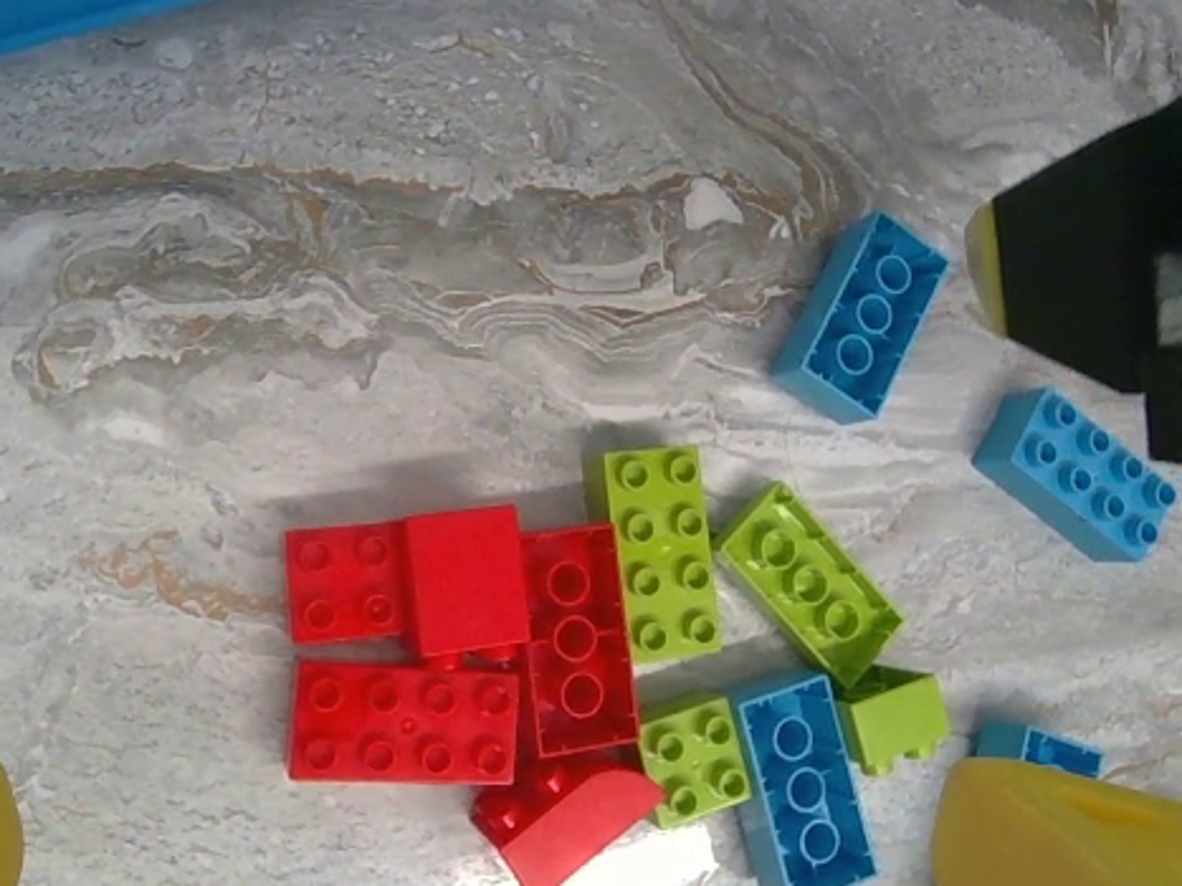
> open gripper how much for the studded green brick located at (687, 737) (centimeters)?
Roughly 3.0 cm
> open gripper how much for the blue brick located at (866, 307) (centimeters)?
Roughly 3.5 cm
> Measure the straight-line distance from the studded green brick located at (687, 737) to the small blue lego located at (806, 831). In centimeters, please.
Roughly 5.3 cm
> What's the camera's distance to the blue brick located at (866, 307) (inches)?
Roughly 13.0 in
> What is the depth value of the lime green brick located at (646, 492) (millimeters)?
Roughly 301 mm
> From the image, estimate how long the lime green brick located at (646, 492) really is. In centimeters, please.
Roughly 6.3 cm
